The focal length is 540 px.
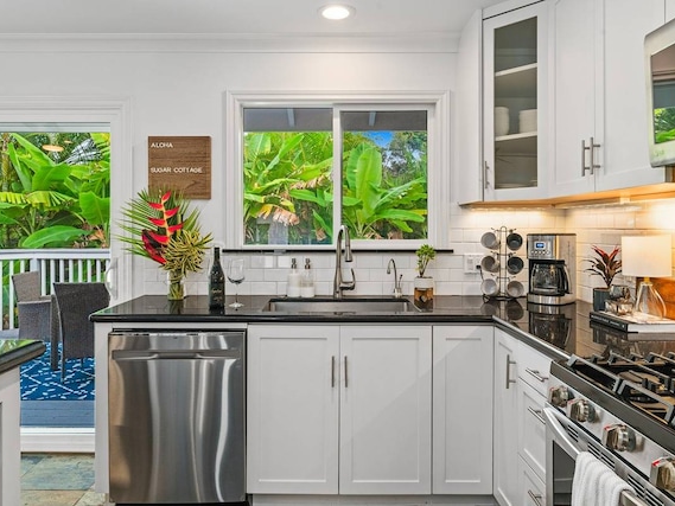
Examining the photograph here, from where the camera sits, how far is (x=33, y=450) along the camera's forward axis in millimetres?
3102

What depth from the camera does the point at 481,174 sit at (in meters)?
2.74

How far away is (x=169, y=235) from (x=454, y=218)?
1.61 meters

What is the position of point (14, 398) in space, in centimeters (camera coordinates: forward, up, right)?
(126, -34, -76)

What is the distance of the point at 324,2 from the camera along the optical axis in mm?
2620

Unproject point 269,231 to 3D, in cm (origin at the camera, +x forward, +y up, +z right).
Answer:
(320, 13, -40)

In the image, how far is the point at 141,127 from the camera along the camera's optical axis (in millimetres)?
3060

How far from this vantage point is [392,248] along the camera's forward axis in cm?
311

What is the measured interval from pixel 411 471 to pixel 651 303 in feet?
4.12

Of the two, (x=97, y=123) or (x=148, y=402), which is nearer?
(x=148, y=402)

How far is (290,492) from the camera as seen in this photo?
2.47m

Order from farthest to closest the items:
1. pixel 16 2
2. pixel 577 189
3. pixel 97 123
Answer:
pixel 97 123
pixel 16 2
pixel 577 189

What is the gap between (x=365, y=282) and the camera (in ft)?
10.1

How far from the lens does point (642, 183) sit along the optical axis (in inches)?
69.6

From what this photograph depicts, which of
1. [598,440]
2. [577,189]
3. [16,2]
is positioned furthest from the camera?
[16,2]

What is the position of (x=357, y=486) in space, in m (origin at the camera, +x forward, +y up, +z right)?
(2.48, -1.08, 0.09)

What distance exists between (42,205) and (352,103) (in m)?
4.12

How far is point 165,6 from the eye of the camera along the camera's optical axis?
8.76 ft

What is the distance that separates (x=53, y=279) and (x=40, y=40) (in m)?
3.16

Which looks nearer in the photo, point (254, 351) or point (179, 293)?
point (254, 351)

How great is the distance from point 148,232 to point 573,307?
2240 millimetres

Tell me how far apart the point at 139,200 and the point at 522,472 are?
2.38 metres
